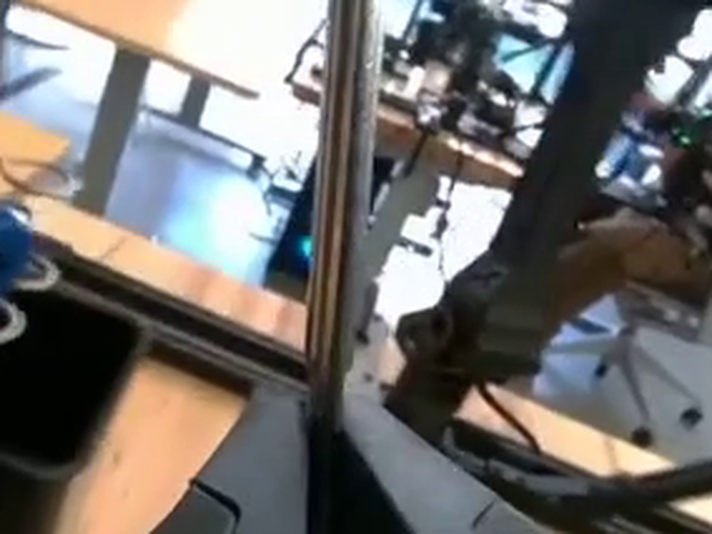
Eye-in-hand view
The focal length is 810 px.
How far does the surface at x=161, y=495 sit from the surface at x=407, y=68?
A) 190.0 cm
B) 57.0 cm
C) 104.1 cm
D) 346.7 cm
A
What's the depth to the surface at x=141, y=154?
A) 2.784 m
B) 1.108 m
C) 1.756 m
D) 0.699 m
A
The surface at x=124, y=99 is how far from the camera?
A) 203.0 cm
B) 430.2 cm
A
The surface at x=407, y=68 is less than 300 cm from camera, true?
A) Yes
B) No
A
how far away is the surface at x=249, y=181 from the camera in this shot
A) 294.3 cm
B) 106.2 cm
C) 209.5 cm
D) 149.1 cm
A
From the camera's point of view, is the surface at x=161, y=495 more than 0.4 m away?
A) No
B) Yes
B
